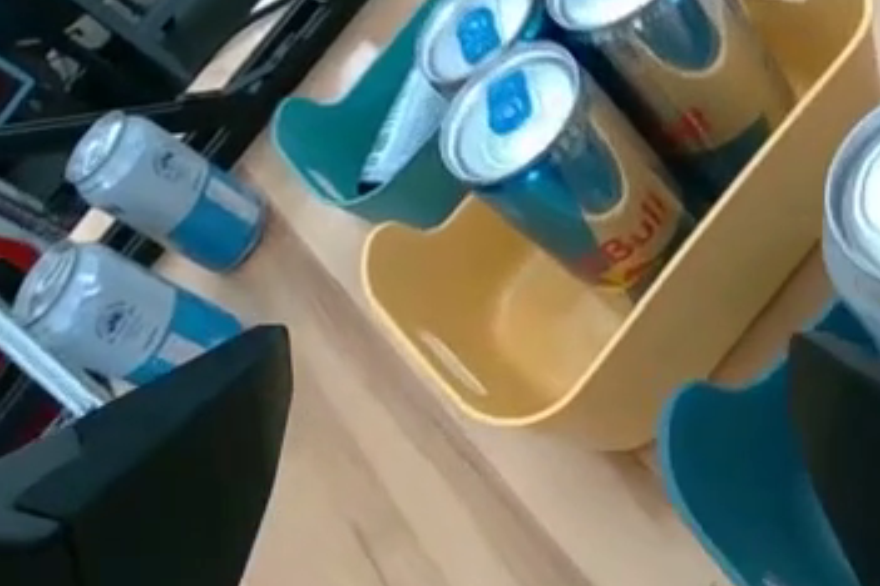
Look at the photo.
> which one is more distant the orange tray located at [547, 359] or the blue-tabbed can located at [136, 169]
blue-tabbed can
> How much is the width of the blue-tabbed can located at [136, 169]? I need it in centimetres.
6.2
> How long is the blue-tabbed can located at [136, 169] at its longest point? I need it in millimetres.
130
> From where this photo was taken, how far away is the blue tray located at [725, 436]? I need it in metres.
0.243
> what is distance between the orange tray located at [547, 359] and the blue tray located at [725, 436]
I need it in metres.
0.129
